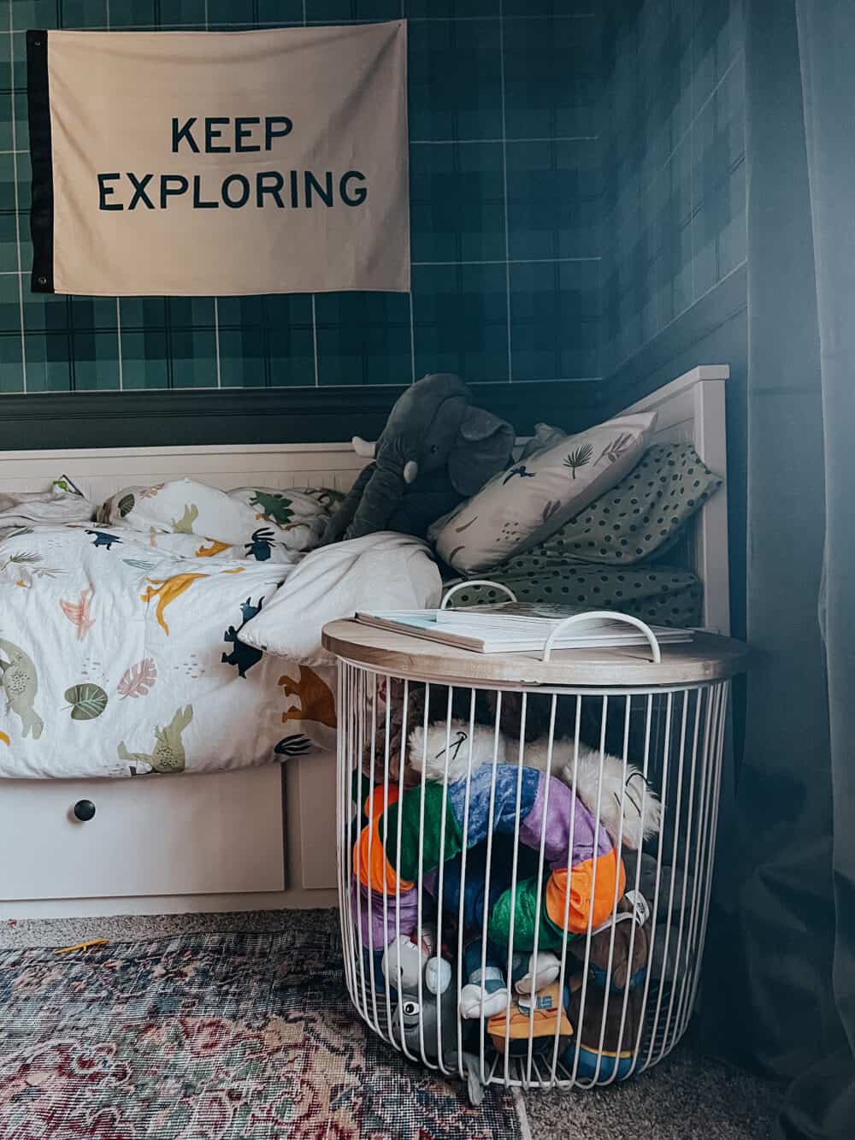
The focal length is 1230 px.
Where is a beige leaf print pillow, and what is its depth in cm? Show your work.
Location: (540, 493)
Edges: (443, 558), (655, 421)
Apparent span = √((655 − 443)² + (558 − 421)²) = 252 px
Physical span ≈ 41.8 cm
Distance = focal length × physical span ÷ apparent span = 1230 × 41.8 ÷ 252 = 204.0 cm
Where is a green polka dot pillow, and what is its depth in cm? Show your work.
Location: (631, 512)
Edges: (508, 569), (708, 469)
Apparent span = √((708 − 508)² + (569 − 469)²) = 224 px
Physical span ≈ 35.3 cm
Distance = focal length × physical span ÷ apparent span = 1230 × 35.3 ÷ 224 = 193.8 cm
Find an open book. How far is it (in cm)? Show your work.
Location: (515, 627)
Edges: (356, 618), (691, 636)
Apparent span = √((691 − 356)² + (636 − 618)²) = 335 px
Physical span ≈ 44.0 cm
Distance = focal length × physical span ÷ apparent span = 1230 × 44.0 ÷ 335 = 161.6 cm
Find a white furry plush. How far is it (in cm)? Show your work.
Location: (587, 773)
Edges: (412, 732), (660, 807)
Apparent span = √((660 − 412)² + (807 − 732)²) = 259 px
Physical span ≈ 33.1 cm
Distance = focal length × physical span ÷ apparent span = 1230 × 33.1 ÷ 259 = 157.2 cm
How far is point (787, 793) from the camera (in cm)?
159.6
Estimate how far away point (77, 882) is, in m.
2.08
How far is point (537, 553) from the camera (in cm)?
202.1
